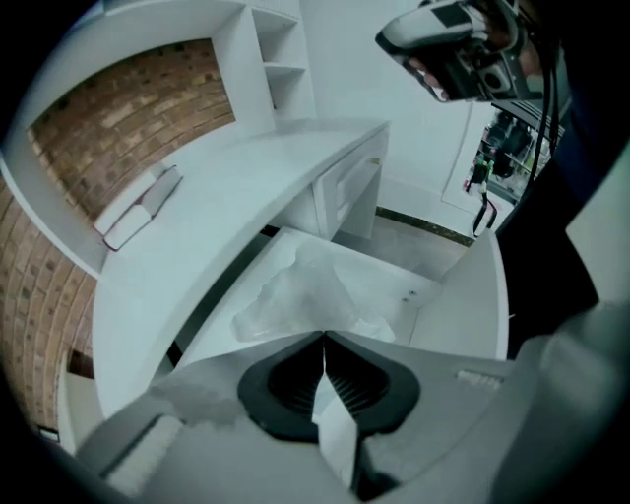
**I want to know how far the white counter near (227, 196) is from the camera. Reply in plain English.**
In this image, the depth of the white counter near (227, 196) is roughly 15.1 cm.

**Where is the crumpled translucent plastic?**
In the open white drawer

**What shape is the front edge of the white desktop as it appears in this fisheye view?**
It appears as a curved arc.

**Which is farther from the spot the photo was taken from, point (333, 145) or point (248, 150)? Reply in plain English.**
Between point (333, 145) and point (248, 150), the more distant from the lens is point (248, 150).

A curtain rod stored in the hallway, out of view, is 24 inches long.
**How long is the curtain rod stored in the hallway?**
The curtain rod is 24 inches long.

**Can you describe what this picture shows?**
A fisheye view from a gripper shows a white desk with an open drawer holding crumpled plastic, a brick-patterned wall behind it, and another device held up at the upper right.

